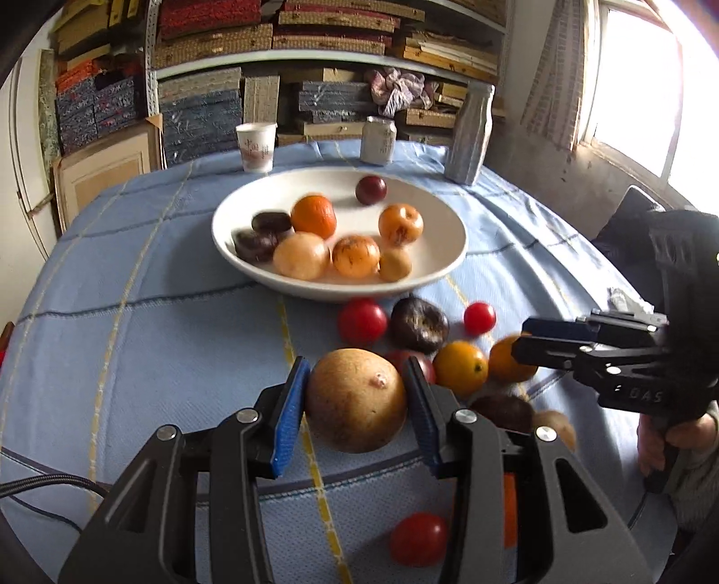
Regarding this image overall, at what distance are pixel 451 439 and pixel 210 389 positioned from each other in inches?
5.90

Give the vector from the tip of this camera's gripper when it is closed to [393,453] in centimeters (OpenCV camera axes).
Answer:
(2.2, 5.6, 0.9)

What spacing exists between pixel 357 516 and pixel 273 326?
5.57 inches

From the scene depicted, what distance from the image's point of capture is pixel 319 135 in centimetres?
116.3

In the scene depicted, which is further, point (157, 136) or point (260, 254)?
point (157, 136)

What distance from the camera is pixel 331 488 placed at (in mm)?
122

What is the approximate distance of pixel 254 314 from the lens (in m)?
0.204

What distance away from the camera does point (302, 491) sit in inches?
4.70

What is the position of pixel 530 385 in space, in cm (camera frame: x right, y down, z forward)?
(13.6, 6.9, 17.5)

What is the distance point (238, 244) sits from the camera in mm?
215

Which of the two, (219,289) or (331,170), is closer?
(219,289)

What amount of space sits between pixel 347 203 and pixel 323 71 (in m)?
1.125

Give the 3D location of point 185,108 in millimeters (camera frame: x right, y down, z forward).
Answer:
(-761, -839, 847)

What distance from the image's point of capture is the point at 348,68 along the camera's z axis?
1056 mm

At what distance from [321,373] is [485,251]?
0.908 feet

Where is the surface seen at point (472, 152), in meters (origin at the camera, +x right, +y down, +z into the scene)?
(0.219, -0.268, 0.433)

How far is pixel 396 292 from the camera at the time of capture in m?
0.186

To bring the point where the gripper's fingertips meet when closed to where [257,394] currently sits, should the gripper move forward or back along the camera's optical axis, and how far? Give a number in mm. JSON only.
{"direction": "forward", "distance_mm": 28}

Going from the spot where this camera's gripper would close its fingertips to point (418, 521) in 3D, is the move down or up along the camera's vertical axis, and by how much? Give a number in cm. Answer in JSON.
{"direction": "down", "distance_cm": 7.2}

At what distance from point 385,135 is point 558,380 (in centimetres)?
46.7

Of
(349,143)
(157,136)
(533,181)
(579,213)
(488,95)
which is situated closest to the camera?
(488,95)

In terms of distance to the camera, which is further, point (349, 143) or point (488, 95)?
point (349, 143)

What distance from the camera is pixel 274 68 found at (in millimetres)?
971

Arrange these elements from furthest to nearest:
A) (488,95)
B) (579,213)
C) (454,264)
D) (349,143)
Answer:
(579,213), (349,143), (488,95), (454,264)

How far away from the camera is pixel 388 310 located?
0.709ft

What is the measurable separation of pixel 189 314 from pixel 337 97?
1.305 m

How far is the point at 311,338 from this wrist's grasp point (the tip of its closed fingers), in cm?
7.1
